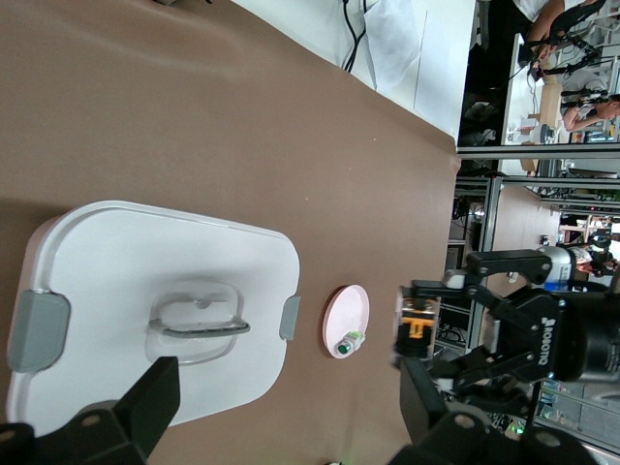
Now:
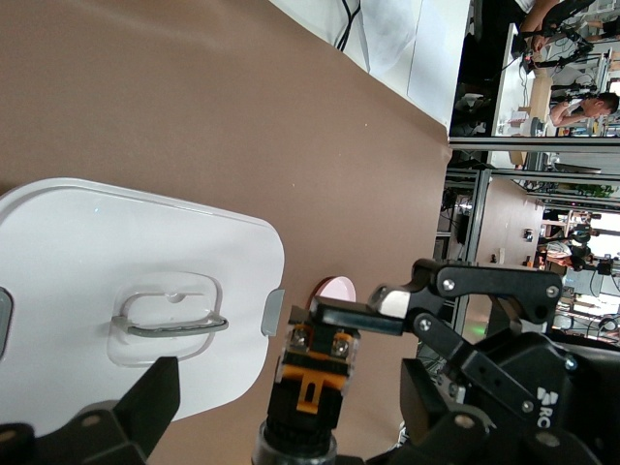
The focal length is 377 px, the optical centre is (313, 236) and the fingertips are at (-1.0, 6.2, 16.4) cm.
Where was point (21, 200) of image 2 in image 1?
[76, 221]
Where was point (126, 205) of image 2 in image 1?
[159, 222]
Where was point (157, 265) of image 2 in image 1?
[186, 275]
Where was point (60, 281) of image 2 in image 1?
[107, 289]
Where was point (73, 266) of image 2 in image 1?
[116, 277]
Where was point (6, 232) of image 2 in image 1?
[65, 249]
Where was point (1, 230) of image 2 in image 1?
[61, 247]
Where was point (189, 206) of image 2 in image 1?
[212, 221]
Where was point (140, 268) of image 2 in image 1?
[172, 277]
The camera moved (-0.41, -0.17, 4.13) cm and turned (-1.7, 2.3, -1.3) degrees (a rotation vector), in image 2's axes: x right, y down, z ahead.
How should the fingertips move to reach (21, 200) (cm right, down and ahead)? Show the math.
In image 1: (76, 221)
Lens distortion: small
Without the rotation = (76, 221) rotated by (1.7, -2.3, 1.3) degrees = (54, 204)
Shift in x = 54 - 21 = 33 px
Pixels from centre = 54 - 313 = -259 px
Depth = (focal length * move right - pixels from centre * move ahead) / shift = (377 * (-0.41) - (-259) * 4.13) / 33 = (-154.57 - (-1069.67)) / 33 = 915.1 / 33 = 27.7 cm
Right of the camera ≈ -21.7 cm
Down from the camera ≈ -2.7 cm
Offset = (right, down, depth) - fingertips = (-21.7, -2.7, 27.7) - (-1.0, 6.2, 16.4) = (-20.7, -8.9, 11.3) cm
Would closing now pinch that exact spot? no
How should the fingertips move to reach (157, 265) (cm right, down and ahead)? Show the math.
In image 1: (186, 275)
Lens distortion: small
Without the rotation = (186, 275) rotated by (1.7, -2.3, 1.3) degrees = (169, 261)
Shift in x = 169 - 157 = 12 px
Pixels from centre = 169 - 313 = -144 px
Depth = (focal length * move right - pixels from centre * move ahead) / shift = (377 * (-0.41) - (-144) * 4.13) / 12 = (-154.57 - (-594.72)) / 12 = 440.15 / 12 = 36.7 cm
Right of the camera = (x - centre x) * depth / focal length = (157 - 313) * 36.7 / 377 = -15.2 cm
Down from the camera = (y - centre y) * depth / focal length = (265 - 236) * 36.7 / 377 = 2.8 cm
Offset = (right, down, depth) - fingertips = (-15.2, 2.8, 36.7) - (-1.0, 6.2, 16.4) = (-14.2, -3.4, 20.3) cm
Would closing now pinch that exact spot? no
